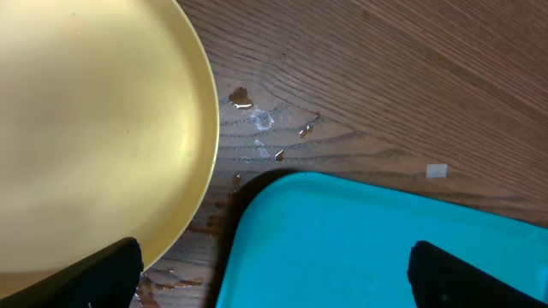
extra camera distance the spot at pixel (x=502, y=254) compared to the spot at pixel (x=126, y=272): 0.209 metres
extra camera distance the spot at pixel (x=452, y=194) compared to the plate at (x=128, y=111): 0.106 metres
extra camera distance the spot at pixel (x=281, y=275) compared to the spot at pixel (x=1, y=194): 0.062 metres
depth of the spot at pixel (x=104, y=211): 0.160 metres
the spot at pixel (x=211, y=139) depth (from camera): 0.161 metres
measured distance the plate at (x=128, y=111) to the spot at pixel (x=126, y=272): 0.104 metres
